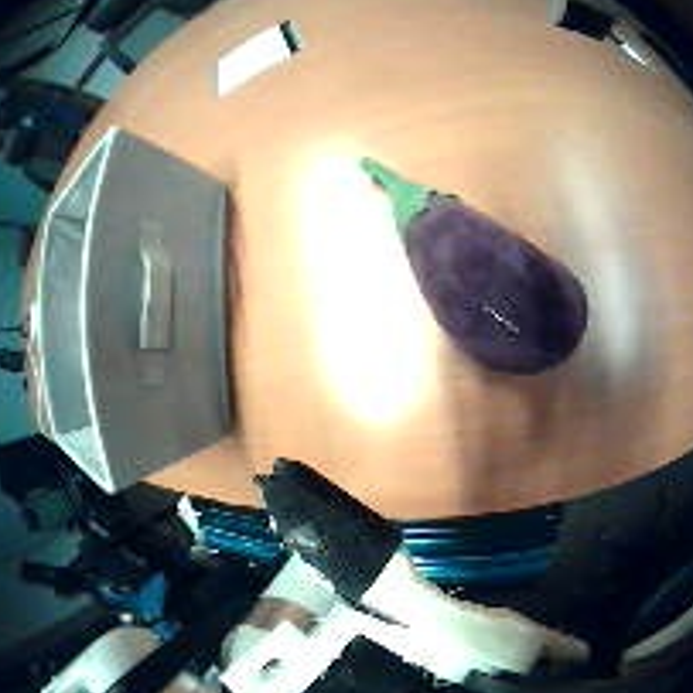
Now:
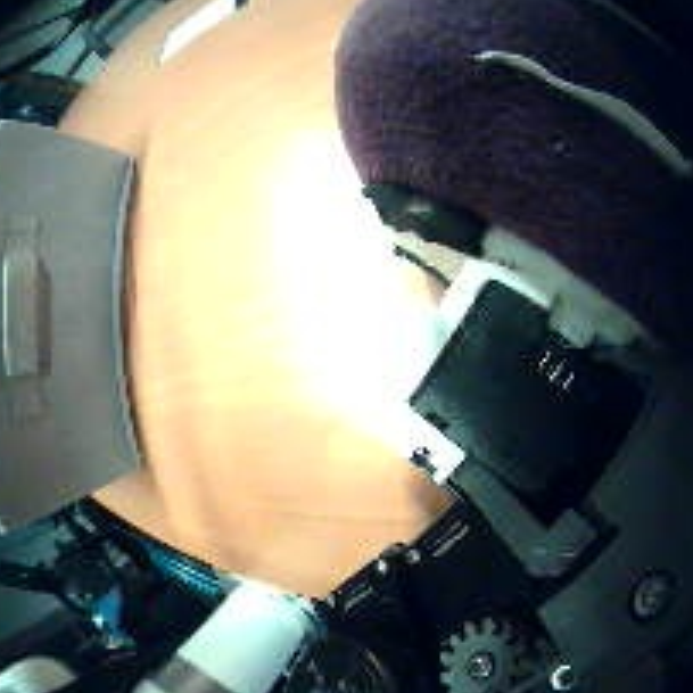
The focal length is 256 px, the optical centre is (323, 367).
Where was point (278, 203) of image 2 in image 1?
[372, 239]
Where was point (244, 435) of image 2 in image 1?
[344, 391]
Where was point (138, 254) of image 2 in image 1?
[242, 263]
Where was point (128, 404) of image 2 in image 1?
[227, 385]
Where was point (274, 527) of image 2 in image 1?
[361, 462]
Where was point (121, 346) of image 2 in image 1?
[222, 335]
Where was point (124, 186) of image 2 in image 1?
[220, 203]
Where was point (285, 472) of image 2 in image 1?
[374, 414]
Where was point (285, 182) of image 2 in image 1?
[376, 226]
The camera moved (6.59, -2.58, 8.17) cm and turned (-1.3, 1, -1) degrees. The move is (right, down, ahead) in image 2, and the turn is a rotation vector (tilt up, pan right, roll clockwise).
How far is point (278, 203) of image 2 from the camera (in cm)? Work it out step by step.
Same point in image 1: (372, 239)
Lens distortion: too large to triangulate
Depth by eye: about 12.4 cm
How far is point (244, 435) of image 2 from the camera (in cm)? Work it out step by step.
Same point in image 1: (344, 391)
Lens distortion: small
Corrected for the turn = (344, 391) rotated by (1.3, -1, 1) degrees = (339, 385)
Parallax in x = 339 - 244 = 95 px
Pixels from centre = 339 - 323 = 16 px
Depth = (focal length * move right - pixels from centre * move ahead) / parallax = (256 * 6.59 - 16 * 8.17) / 95 = (1687.04 - 130.72) / 95 = 1556.32 / 95 = 16.4 cm
